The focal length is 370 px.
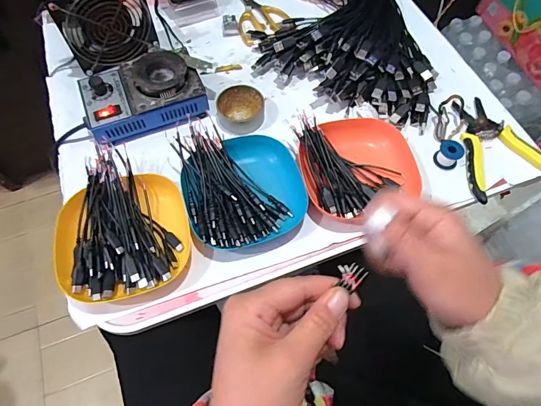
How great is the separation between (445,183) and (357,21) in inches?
10.29

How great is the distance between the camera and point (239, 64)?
56.0 cm

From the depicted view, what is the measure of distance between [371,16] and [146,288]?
0.473 metres

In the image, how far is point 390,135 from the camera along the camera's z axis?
1.536 ft

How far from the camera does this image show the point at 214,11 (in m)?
0.618

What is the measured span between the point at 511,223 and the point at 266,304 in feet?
1.698

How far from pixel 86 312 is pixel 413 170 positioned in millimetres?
400

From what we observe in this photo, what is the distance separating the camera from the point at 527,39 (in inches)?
35.13

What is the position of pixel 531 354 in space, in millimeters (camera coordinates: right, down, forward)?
(161, 93, 230)

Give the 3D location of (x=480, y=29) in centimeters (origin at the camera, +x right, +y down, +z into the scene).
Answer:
(57.5, -47.4, 99.4)

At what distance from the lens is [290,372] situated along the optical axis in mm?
217

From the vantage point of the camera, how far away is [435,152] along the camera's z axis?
483mm

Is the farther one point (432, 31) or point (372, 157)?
point (432, 31)

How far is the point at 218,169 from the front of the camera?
0.444m

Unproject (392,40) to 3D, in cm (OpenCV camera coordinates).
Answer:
(17.5, -23.3, 52.4)

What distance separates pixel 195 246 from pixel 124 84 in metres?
0.237

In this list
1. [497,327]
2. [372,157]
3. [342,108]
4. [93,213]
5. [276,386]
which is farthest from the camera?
[342,108]

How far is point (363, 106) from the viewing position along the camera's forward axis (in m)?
0.487

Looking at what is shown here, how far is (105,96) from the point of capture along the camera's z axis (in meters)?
0.479

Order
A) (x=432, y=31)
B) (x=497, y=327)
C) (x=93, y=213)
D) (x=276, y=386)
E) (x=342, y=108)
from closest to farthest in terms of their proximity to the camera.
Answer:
(x=276, y=386) → (x=497, y=327) → (x=93, y=213) → (x=342, y=108) → (x=432, y=31)

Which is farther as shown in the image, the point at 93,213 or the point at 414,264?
the point at 93,213

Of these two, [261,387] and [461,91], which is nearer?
[261,387]

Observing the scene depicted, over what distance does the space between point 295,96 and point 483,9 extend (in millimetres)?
825
